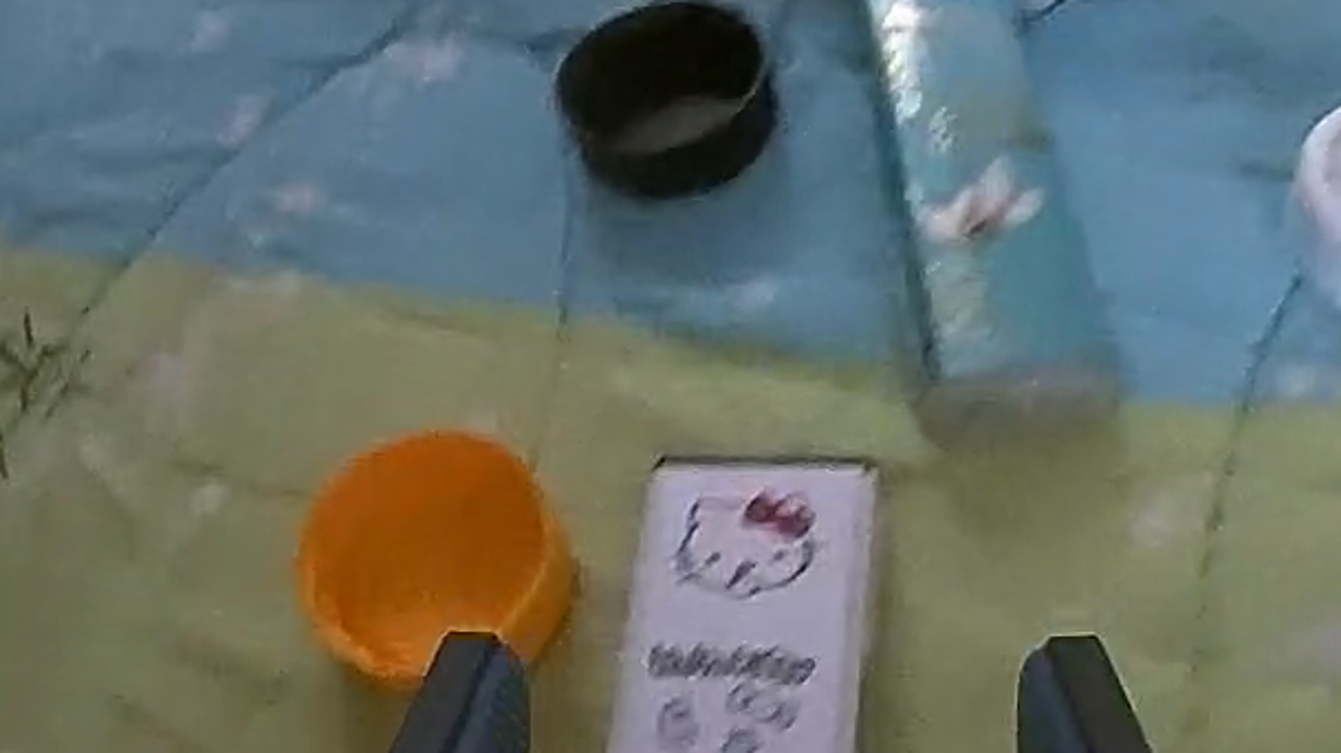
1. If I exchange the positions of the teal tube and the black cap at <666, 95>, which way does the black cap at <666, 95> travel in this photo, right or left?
right
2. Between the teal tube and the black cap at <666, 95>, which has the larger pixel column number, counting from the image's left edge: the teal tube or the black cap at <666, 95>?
the teal tube
